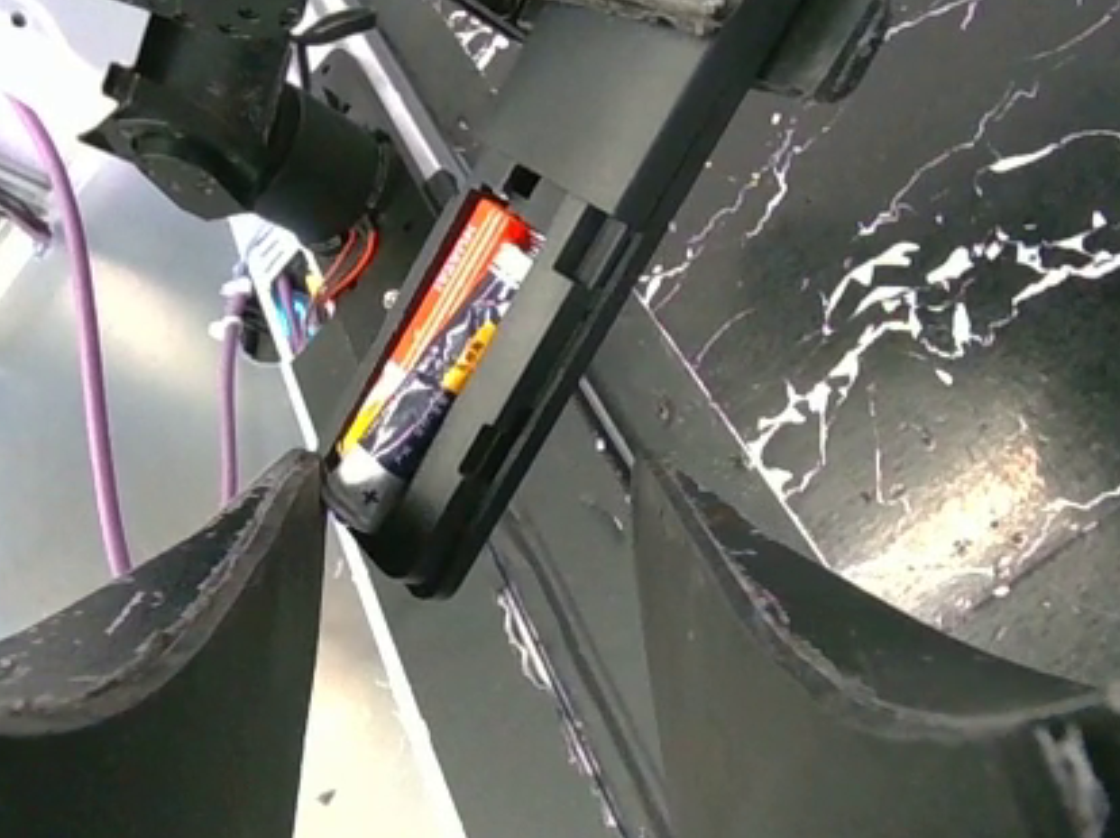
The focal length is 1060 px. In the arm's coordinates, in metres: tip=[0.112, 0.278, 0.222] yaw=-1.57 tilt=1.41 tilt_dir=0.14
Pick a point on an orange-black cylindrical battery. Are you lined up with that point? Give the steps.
Orange-black cylindrical battery: at (447, 336)
Going straight down, the gripper lands at: (485, 479)
Gap right in the picture ≈ 0.007 m (as if seen from straight overhead; perspective puts the point's pixel left of the landing spot)
Gap up in the picture ≈ 0.013 m
Picture right, in the arm's axes = (cos(yaw), sin(yaw)) = (cos(-1.57), sin(-1.57)) = (0.001, -1.000)
Picture up, in the arm's axes = (-sin(yaw), cos(yaw)) = (1.000, 0.001)
Move = gap right × picture right + gap up × picture up = 0.007 × (0.001, -1.000) + 0.013 × (1.000, 0.001) = (0.013, -0.007) m
New position = tip + move = (0.112, 0.278) + (0.013, -0.007) = (0.125, 0.271) m
Length of the move = √(0.013² + (-0.007)²) = 0.015 m
Lined up (within 0.02 m)? 0.015 < 0.02, so yes
